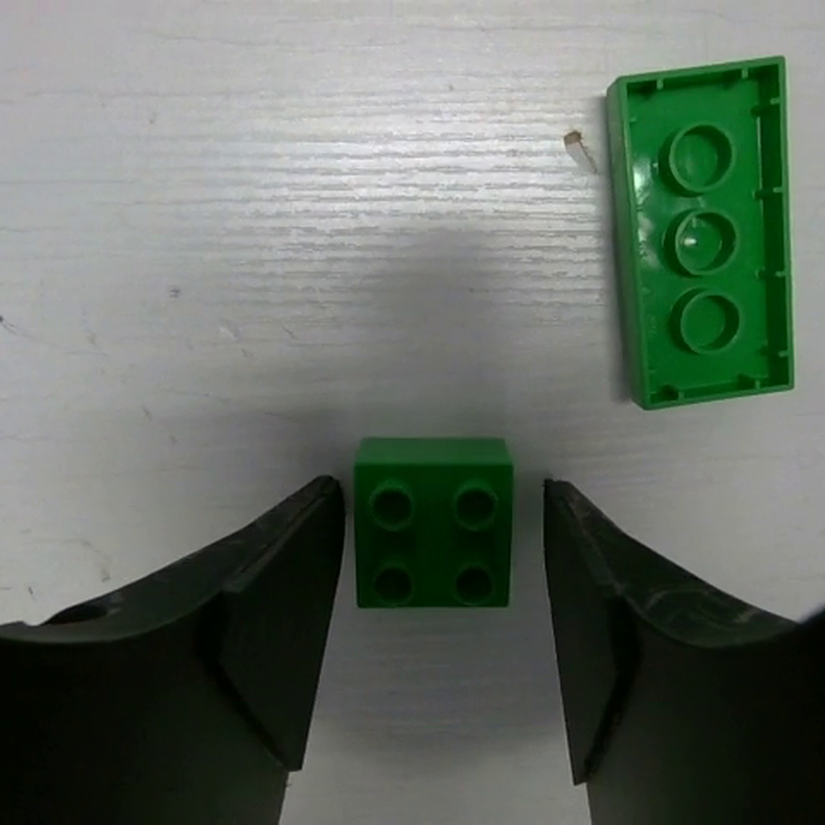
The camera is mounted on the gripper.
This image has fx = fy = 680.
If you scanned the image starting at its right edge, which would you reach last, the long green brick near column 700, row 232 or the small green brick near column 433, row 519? The small green brick.
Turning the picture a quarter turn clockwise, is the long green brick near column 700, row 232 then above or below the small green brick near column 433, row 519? Below.
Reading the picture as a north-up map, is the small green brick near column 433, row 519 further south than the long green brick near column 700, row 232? Yes.
